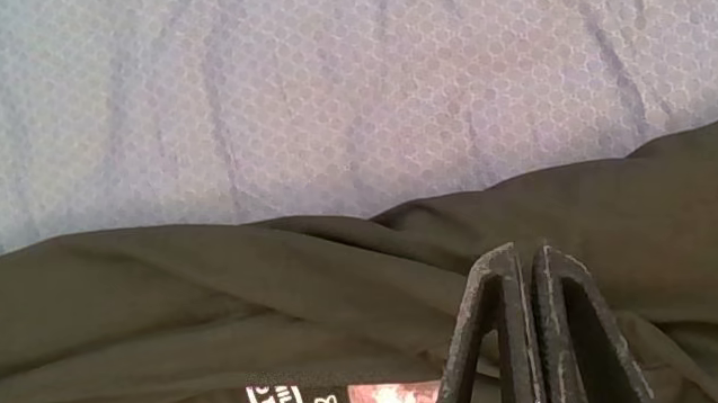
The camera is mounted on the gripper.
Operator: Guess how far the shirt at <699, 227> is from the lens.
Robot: about 29.9 cm
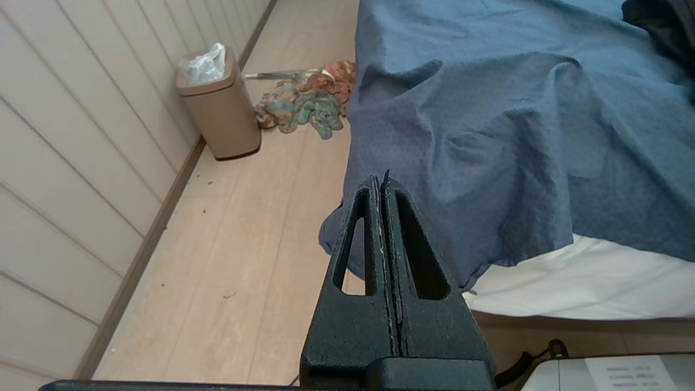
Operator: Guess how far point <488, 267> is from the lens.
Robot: about 39.3 cm
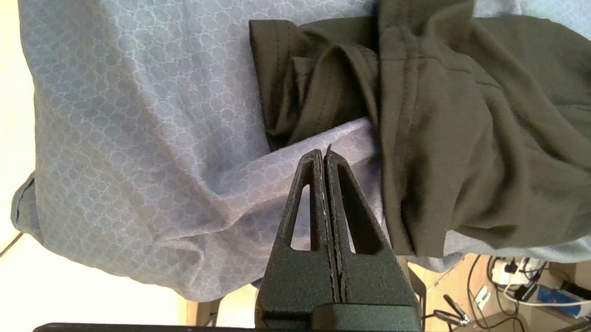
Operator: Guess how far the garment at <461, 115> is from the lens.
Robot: about 15.8 cm
